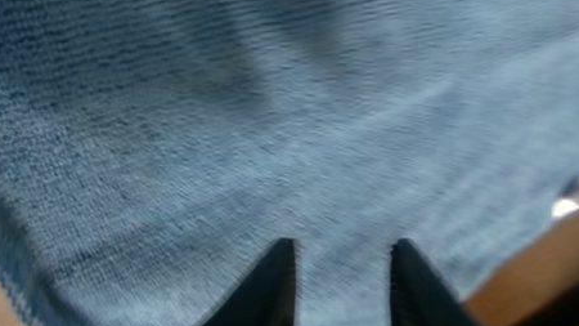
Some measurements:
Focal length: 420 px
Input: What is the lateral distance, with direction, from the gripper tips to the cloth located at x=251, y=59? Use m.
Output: 0.022 m to the left
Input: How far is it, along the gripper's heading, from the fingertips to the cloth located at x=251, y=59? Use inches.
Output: 1.3 in
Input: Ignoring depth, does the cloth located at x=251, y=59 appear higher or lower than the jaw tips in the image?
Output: higher
